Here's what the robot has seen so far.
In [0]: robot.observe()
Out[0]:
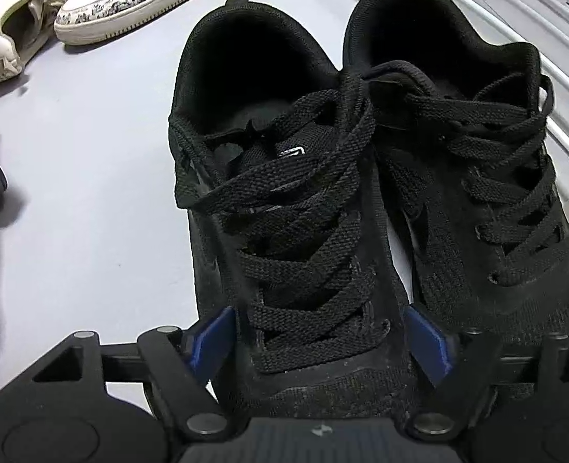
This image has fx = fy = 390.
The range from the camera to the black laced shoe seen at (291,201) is 13.6 cm.
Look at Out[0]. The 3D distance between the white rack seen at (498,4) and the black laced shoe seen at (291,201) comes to 43.2 cm.
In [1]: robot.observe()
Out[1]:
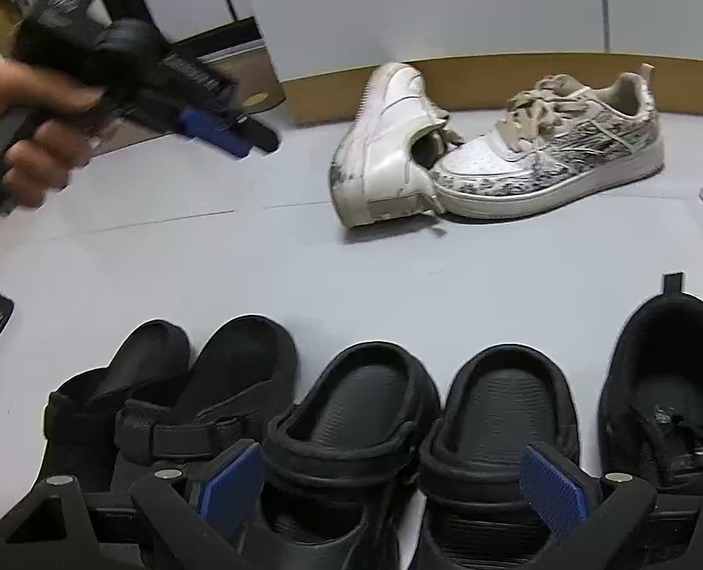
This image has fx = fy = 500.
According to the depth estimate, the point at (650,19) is 50.6 cm from the camera.
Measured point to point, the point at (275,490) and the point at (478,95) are 61.2 cm apart.
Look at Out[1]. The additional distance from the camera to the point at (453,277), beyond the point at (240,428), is 13.6 cm.
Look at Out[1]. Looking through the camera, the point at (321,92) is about 75.5 cm away.
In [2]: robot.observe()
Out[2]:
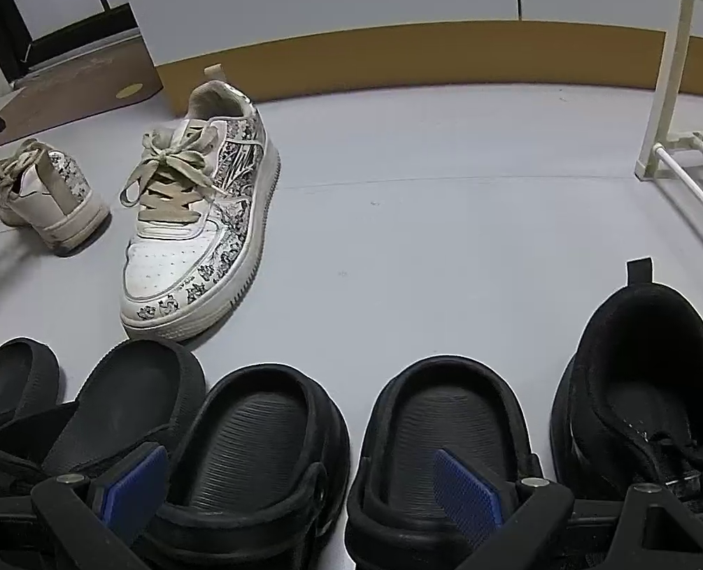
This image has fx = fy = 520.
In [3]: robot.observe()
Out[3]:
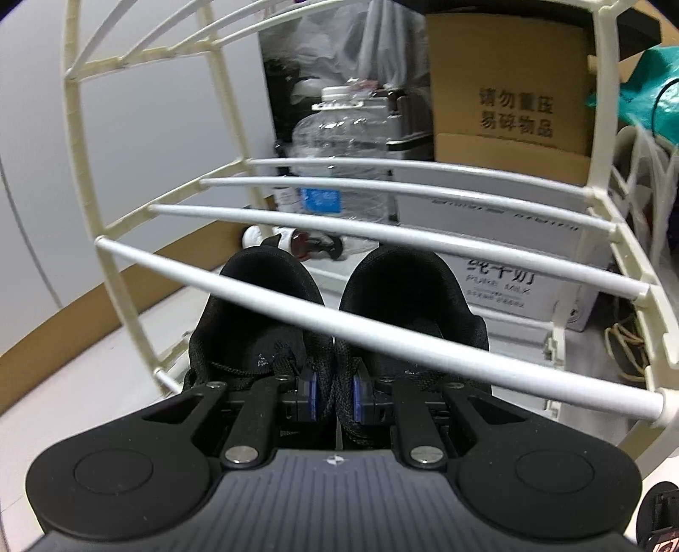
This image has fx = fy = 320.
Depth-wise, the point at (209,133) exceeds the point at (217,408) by 39.6 cm.
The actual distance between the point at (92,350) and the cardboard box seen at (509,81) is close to 82.7 cm.
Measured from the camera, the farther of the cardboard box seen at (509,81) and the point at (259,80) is the point at (259,80).
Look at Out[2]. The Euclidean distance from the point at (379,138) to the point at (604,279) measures 30.6 cm.
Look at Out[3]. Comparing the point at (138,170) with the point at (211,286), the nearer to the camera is the point at (211,286).
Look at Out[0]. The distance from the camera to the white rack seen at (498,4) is 36.0 cm.
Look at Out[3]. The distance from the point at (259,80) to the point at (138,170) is 27.9 cm.
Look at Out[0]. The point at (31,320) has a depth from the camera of 23.8 cm.
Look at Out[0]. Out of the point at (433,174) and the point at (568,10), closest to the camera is the point at (433,174).
